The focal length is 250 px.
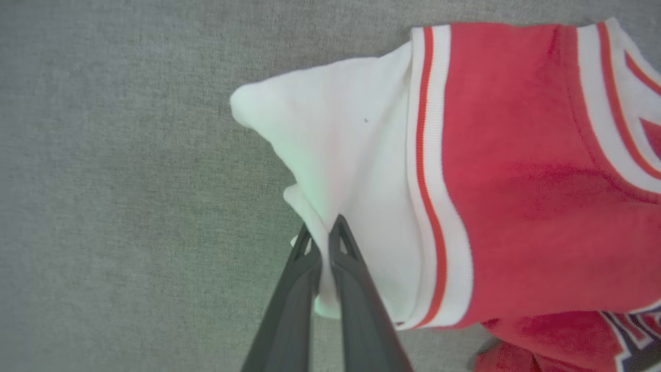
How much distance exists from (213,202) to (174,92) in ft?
0.204

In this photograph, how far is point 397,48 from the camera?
0.397ft

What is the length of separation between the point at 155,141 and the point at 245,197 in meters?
0.058

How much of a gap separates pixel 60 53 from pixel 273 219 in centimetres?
15.8

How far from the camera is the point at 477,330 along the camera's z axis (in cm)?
14.7

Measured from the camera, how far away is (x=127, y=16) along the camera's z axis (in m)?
0.132

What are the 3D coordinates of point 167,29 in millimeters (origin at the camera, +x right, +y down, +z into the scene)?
(-86, -79, 131)

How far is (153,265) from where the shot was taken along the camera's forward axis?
14.3cm

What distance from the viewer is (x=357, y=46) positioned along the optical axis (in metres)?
0.127

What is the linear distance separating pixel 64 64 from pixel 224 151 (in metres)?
0.110

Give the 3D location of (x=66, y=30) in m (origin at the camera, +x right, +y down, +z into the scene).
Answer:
(-0.152, -0.086, 0.136)

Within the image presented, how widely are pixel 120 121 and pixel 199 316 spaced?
0.394 feet

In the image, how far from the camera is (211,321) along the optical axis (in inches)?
5.81

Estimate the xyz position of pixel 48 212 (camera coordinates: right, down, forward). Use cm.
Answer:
(-17.0, 2.0, 14.4)

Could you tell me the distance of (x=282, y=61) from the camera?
0.129 metres

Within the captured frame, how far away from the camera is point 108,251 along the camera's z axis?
0.144 m

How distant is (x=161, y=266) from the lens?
0.470 feet

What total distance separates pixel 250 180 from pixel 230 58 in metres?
0.064
